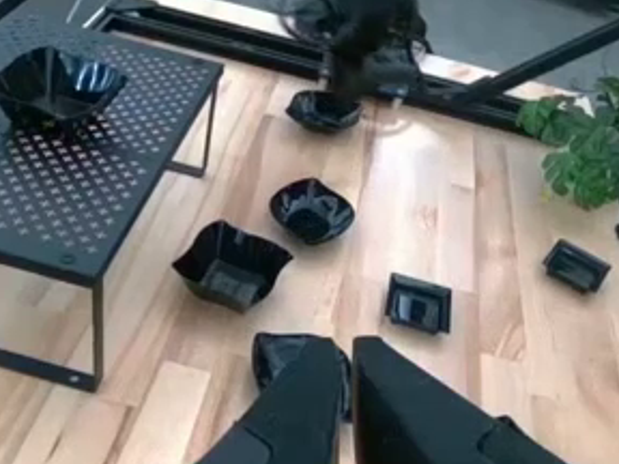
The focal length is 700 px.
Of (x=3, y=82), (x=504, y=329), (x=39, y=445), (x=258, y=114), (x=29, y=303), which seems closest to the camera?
(x=39, y=445)

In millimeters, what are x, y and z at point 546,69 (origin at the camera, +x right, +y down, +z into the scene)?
(308, -211, 922)

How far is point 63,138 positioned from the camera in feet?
1.762

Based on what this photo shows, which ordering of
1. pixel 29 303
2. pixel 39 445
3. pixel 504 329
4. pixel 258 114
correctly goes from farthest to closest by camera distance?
pixel 258 114 > pixel 504 329 > pixel 29 303 > pixel 39 445

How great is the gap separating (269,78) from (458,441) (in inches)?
36.11

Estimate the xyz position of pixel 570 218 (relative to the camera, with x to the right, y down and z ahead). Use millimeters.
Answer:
(315, -17, 853)

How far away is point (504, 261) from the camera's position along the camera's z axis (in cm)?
76.0

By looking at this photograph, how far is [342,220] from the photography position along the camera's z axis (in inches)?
28.16

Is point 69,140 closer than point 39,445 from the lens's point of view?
No

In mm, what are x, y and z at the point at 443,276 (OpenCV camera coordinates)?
(137, 45, 720)

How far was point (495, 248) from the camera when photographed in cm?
77.7

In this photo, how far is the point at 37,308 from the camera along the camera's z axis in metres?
0.575

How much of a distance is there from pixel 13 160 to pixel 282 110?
17.68 inches

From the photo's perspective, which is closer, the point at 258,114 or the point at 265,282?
the point at 265,282

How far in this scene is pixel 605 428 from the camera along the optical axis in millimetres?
612

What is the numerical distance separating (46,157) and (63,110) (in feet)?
0.139

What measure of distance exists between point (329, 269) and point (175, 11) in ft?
1.722

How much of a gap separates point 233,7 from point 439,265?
56.7cm

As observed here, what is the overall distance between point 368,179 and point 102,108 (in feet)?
1.179

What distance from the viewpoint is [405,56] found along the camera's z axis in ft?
2.446

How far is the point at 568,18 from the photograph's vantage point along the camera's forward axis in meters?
3.678

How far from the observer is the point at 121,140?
1.806 feet

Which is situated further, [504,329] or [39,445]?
[504,329]
